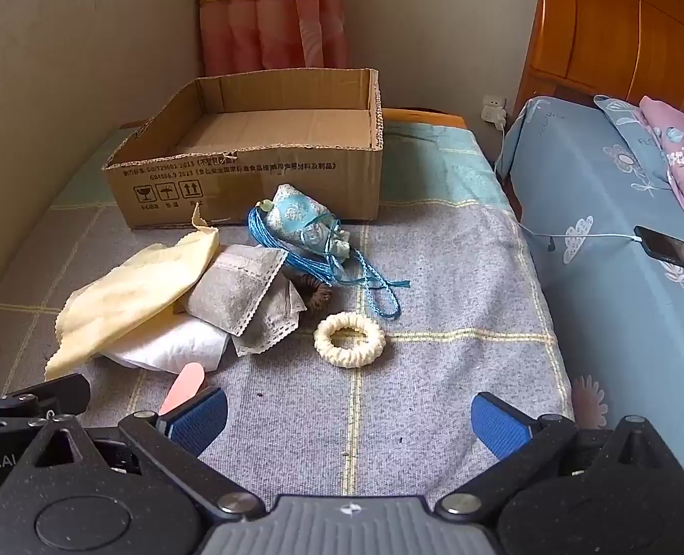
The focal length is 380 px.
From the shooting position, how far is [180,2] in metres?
0.62

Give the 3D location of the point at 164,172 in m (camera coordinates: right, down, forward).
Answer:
(-0.152, -0.092, 0.294)

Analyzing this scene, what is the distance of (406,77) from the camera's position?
1.16 metres

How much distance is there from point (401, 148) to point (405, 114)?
114 mm

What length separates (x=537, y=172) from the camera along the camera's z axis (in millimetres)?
911

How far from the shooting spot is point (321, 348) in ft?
0.80

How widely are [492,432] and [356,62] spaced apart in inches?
50.55

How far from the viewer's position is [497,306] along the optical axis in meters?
0.28

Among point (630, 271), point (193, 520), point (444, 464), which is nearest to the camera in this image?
point (193, 520)

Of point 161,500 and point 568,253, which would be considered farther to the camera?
point 568,253

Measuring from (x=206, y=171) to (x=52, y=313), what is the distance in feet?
0.64

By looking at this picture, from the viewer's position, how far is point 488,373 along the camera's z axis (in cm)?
23.9

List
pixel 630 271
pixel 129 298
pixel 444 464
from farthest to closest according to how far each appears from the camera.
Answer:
pixel 630 271, pixel 129 298, pixel 444 464

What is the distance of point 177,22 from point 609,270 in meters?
1.01

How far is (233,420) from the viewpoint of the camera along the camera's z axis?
0.22 m

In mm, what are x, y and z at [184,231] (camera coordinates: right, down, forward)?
(-149, -45, 338)

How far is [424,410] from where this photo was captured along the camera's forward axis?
22.0 cm

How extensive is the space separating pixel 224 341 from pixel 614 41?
52.33 inches

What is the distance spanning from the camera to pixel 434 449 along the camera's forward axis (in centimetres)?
20.1

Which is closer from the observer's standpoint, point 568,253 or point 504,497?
point 504,497

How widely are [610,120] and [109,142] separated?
1233 mm

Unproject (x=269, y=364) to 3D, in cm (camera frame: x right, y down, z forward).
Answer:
(-4.9, 5.8, 24.7)

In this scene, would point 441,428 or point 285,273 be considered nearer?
point 441,428
